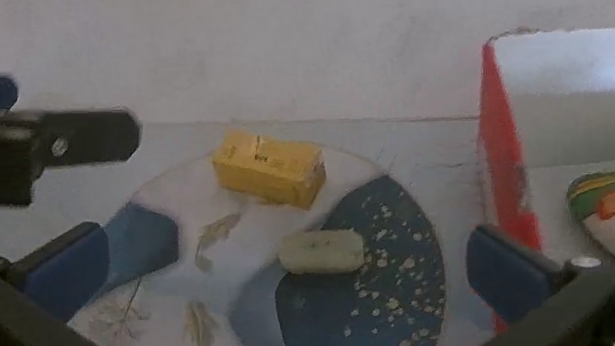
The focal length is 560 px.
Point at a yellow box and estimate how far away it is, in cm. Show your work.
Pixel: (279, 171)
Edges: (212, 156), (325, 180)
Apparent span = sqrt((325 - 212)**2 + (180 - 156)**2) = 116 px
Actual span ~ 8.0 cm
Distance from the camera = focal length * actual span / apparent span = 560 * 8.0 / 116 = 38.6 cm
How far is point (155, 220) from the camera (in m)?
0.387
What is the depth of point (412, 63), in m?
0.468
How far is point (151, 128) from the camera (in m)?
0.467
